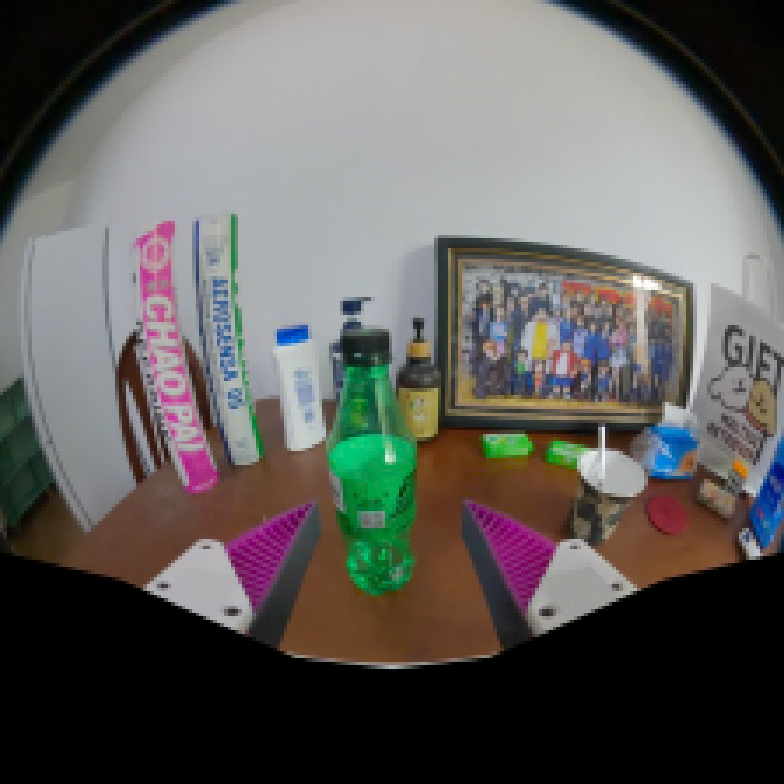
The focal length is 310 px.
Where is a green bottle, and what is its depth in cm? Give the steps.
Location: (372, 453)
Opposite edges: (330, 462), (414, 462)
Span in pixels = 414 − 330 = 84 px
True span ≈ 5.6 cm
Depth = focal length × true span / span in pixels = 310 × 5.6 / 84 = 20.7 cm
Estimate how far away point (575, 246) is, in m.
0.493
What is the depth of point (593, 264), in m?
0.449
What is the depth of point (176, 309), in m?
0.312
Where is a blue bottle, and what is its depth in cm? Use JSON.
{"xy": [348, 309], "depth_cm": 46.0}
